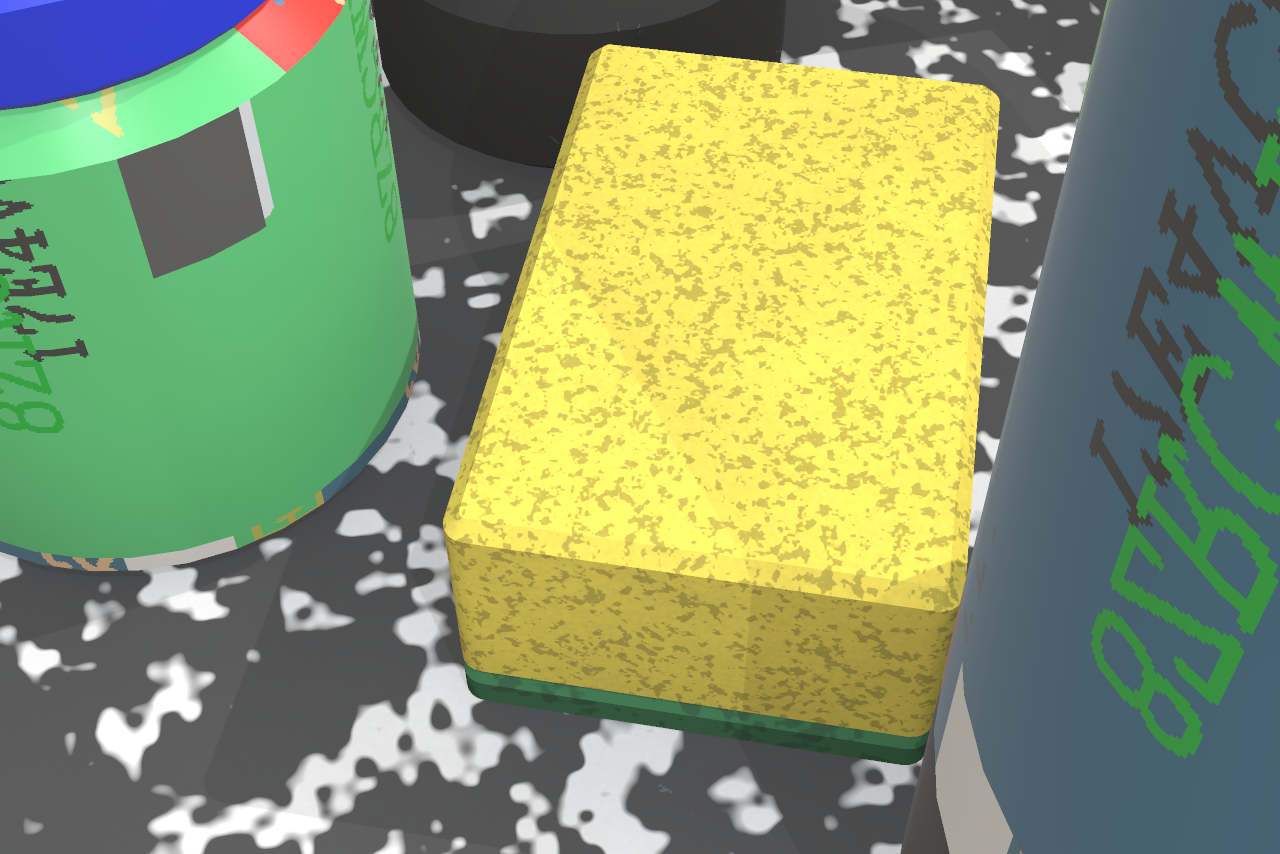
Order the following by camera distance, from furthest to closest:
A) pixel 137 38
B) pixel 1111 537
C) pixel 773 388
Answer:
pixel 773 388, pixel 137 38, pixel 1111 537

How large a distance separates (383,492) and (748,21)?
9.8cm

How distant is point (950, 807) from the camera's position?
0.165m

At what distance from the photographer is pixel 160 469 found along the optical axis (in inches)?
8.53

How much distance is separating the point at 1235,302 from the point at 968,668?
0.219 feet

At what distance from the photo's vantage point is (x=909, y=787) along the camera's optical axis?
0.216 meters

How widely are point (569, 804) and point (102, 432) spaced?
0.241 feet

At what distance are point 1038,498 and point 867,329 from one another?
0.089m

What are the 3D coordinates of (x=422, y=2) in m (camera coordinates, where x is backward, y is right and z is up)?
(-0.271, -0.034, 0.067)

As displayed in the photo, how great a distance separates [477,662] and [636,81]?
0.087 meters

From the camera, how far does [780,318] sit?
0.217 m

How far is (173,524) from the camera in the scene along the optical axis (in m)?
0.225

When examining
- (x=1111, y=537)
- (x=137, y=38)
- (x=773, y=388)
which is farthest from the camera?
(x=773, y=388)

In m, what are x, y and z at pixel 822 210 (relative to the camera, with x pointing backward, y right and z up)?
(-0.230, 0.024, 0.029)

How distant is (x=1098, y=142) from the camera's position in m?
0.110

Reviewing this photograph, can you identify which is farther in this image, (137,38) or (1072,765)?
(137,38)

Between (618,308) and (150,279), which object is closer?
(150,279)

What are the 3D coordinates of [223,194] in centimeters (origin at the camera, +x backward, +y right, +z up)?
(-19.2, -4.6, 2.6)

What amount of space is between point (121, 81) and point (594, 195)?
71 mm

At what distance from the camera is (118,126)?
0.180 meters

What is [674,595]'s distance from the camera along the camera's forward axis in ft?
0.649

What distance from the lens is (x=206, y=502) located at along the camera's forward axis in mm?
224
